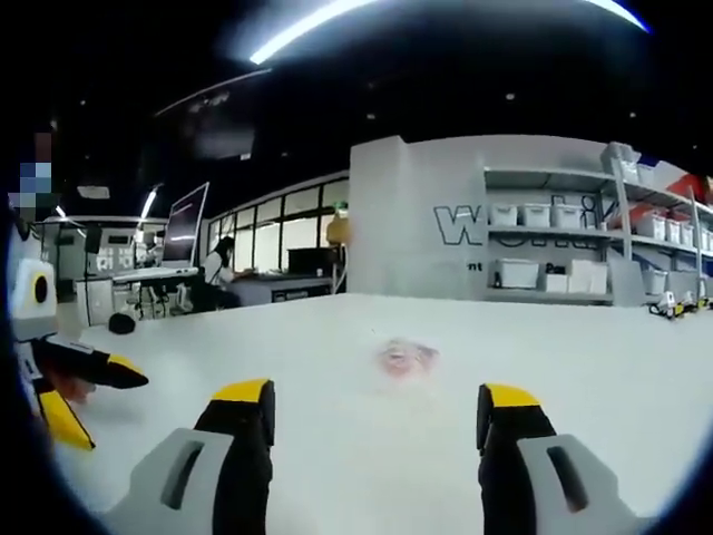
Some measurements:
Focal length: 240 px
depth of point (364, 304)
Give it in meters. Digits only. 0.878
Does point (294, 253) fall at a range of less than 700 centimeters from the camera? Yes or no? yes
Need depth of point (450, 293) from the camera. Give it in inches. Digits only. 51.6
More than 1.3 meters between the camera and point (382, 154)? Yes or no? yes
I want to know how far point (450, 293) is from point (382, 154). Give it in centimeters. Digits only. 220.5
